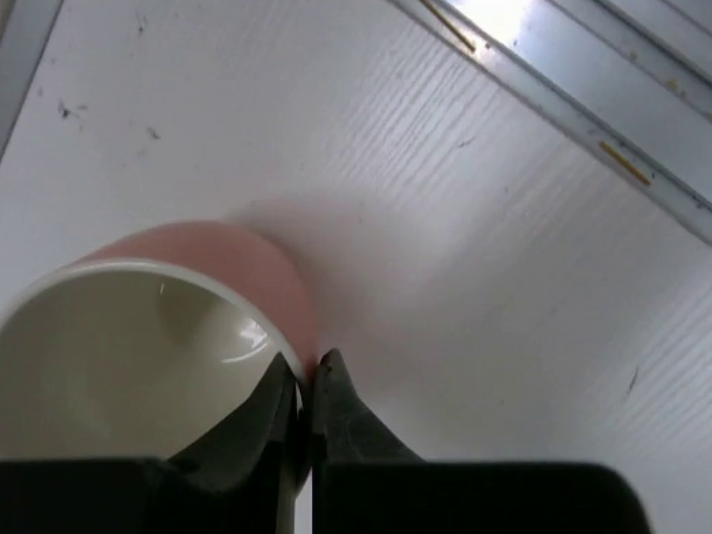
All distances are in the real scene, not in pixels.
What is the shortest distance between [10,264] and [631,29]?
0.282m

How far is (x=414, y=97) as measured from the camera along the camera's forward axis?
198 millimetres

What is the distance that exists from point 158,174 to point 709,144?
0.677 feet

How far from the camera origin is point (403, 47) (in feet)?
0.643

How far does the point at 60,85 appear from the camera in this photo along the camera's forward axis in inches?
9.10

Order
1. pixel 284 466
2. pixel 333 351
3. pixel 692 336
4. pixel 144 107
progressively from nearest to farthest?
pixel 284 466, pixel 333 351, pixel 692 336, pixel 144 107

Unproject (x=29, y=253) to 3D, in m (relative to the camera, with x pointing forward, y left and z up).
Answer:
(0.253, 0.158, 0.006)

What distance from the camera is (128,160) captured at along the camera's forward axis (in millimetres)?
230

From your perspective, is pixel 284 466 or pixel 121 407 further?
pixel 121 407

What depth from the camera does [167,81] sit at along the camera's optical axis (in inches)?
8.63

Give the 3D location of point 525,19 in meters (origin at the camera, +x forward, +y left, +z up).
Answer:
(0.187, -0.056, 0.083)

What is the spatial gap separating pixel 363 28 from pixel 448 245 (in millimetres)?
84

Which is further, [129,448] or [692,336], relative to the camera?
[692,336]

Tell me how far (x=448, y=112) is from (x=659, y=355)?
4.54 inches

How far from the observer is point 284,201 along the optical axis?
0.713ft

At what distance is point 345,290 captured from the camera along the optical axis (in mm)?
219

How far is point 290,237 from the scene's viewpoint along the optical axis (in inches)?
8.65

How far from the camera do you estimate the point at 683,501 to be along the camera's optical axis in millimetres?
205

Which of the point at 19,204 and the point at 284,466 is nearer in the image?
the point at 284,466

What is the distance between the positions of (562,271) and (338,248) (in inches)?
3.29

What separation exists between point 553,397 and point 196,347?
5.40 inches

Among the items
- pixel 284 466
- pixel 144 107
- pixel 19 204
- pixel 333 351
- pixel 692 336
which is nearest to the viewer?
pixel 284 466

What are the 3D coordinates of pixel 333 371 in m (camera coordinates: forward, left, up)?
(0.124, 0.005, -0.024)
